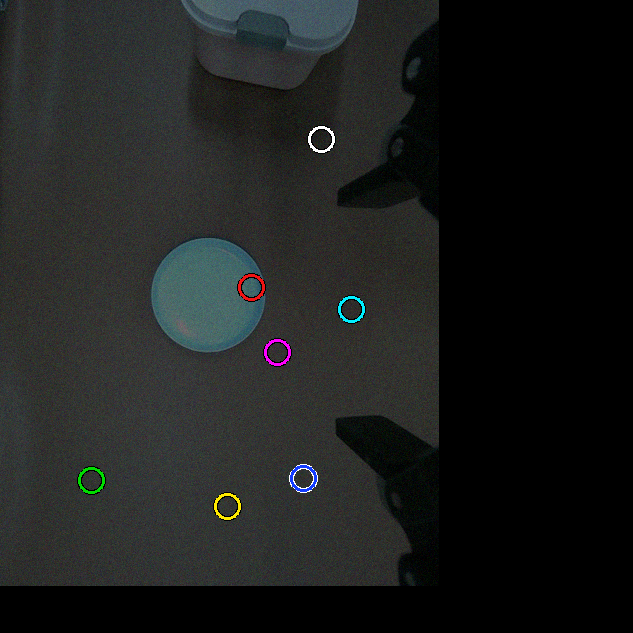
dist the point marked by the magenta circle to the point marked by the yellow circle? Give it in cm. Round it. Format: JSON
{"value_cm": 28}
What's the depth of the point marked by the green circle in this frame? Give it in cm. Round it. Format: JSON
{"value_cm": 58}
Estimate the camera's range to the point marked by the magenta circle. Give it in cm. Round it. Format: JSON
{"value_cm": 60}
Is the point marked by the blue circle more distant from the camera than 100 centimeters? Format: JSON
{"value": false}
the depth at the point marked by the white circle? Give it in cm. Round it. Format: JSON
{"value_cm": 61}
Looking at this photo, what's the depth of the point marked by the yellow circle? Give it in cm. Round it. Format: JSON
{"value_cm": 60}
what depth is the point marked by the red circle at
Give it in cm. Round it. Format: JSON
{"value_cm": 60}
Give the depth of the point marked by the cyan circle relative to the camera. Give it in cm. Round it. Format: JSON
{"value_cm": 62}
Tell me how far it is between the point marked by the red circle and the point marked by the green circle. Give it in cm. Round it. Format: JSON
{"value_cm": 41}
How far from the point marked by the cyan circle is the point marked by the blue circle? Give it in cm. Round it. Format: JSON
{"value_cm": 30}
